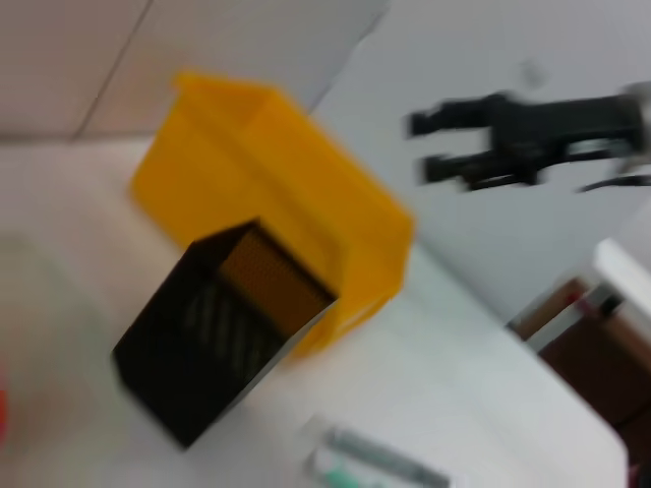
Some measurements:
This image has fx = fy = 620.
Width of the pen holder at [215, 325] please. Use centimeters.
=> 7.3
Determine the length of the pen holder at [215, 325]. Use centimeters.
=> 12.1
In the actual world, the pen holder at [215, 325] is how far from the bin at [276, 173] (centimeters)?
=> 14.4
